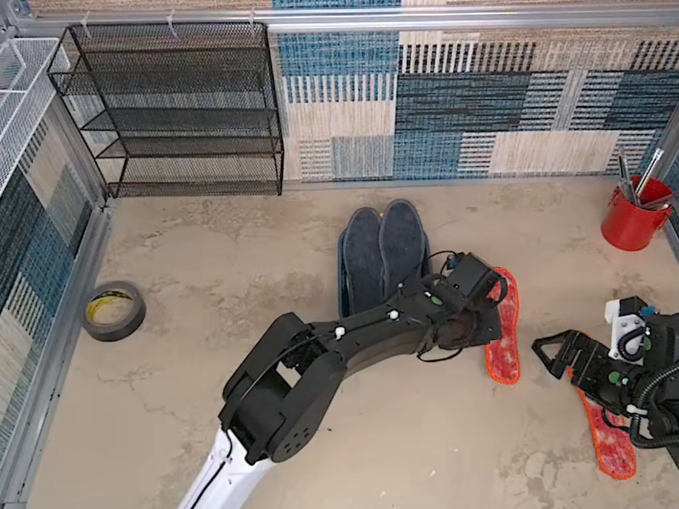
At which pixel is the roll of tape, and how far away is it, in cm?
(113, 310), 104.2 cm
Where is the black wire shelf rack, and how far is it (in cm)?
(161, 104), 110.5 cm
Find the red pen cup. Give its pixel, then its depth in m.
(638, 209), 1.044 m
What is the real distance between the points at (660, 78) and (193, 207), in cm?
94.3
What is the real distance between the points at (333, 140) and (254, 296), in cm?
36.5
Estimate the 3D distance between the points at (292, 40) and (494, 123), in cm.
43.7
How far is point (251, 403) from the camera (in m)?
0.585
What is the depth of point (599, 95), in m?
1.124
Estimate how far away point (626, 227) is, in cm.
110.4
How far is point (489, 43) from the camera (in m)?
1.025
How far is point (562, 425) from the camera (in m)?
0.899
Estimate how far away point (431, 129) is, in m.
1.172
